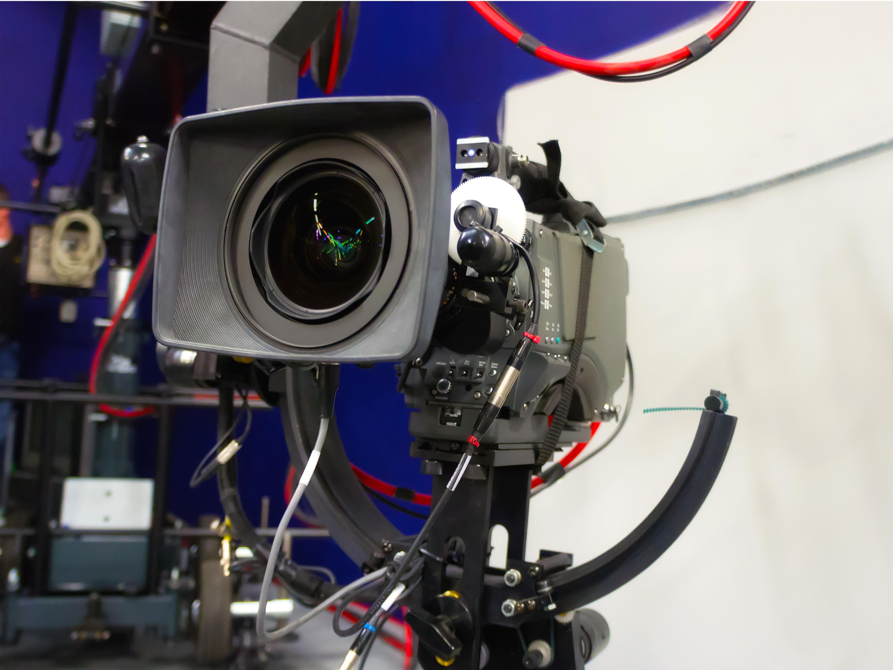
Any idea how wide the grey lens ring @ (248, 212) is? Report lengths in centimetres. Just the number. 13.0
camera to the grey lens ring @ (248, 212) distance pls
Report lengths in centimetres. Just the number. 53.8
